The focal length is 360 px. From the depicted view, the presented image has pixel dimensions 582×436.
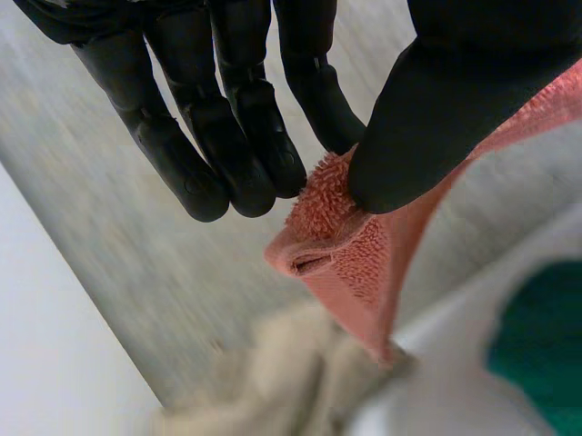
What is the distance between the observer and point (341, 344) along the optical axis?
1.443 feet

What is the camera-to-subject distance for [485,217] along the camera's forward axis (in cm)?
62.3

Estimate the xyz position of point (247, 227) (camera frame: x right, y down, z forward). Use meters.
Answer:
(-0.072, 0.011, 0.583)

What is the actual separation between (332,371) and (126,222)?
396 millimetres

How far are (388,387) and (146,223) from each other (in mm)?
435

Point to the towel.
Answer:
(350,255)

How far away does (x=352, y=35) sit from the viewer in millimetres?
601

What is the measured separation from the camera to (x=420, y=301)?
605 millimetres

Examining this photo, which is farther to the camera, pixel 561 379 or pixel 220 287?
pixel 220 287

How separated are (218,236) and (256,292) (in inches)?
4.33

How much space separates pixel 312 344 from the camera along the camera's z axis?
16.71 inches

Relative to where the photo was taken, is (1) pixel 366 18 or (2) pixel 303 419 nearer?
(2) pixel 303 419

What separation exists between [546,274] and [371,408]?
0.257 meters

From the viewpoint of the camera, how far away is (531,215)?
0.631 m

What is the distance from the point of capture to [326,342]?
432 millimetres

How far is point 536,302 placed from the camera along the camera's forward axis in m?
0.357

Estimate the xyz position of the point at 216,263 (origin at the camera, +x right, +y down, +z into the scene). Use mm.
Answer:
(-121, 69, 575)
